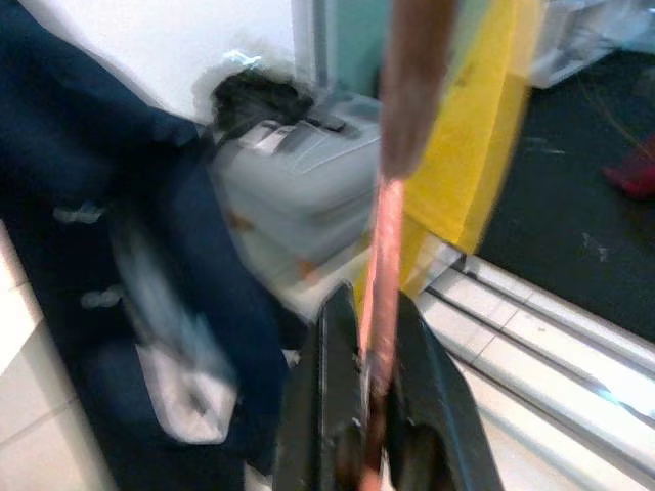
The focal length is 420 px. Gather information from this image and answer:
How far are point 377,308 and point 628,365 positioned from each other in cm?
103.7

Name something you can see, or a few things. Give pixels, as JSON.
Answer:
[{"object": "pink hanger", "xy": [385, 256]}]

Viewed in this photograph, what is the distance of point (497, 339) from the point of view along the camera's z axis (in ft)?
3.056

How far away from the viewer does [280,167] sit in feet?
2.883

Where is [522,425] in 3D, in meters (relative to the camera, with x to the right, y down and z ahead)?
(0.370, 0.353, 0.790)

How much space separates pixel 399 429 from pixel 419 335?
0.018 meters

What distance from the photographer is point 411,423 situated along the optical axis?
0.214 ft

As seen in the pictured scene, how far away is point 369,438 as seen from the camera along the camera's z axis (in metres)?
0.071

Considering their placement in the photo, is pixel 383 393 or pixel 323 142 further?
pixel 323 142

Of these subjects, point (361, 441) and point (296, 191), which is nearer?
point (361, 441)

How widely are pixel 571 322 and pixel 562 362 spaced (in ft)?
0.401

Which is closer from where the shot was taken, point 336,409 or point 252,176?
point 336,409

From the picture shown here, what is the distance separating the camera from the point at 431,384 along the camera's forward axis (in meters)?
0.071

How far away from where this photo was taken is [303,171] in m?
0.867

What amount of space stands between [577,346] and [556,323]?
0.066 metres

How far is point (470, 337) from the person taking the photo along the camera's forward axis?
93.9 cm

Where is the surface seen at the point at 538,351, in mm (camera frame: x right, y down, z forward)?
(458, 243, 904)

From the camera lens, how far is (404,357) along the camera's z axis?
0.074m
